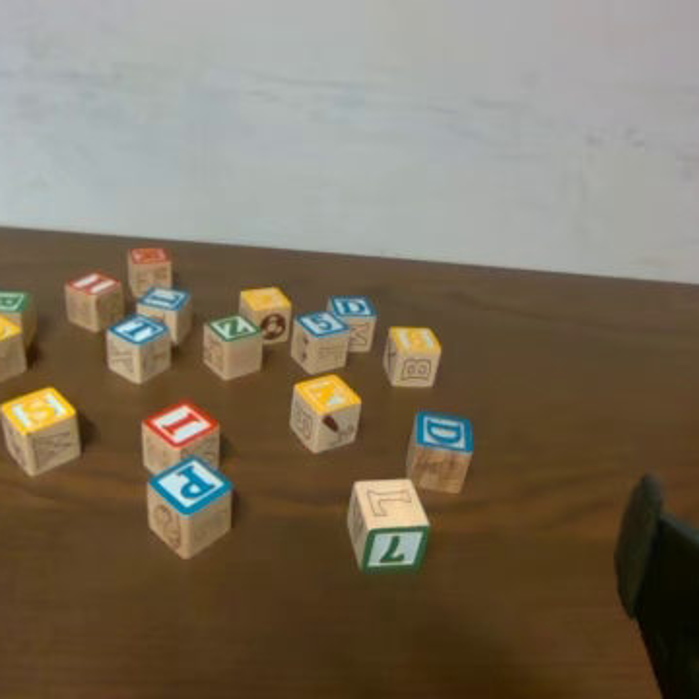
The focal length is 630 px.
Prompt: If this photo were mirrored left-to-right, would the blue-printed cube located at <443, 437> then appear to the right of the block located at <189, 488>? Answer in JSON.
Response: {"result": "no"}

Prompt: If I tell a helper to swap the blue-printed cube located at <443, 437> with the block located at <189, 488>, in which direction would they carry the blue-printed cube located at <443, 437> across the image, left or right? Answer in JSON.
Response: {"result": "left"}

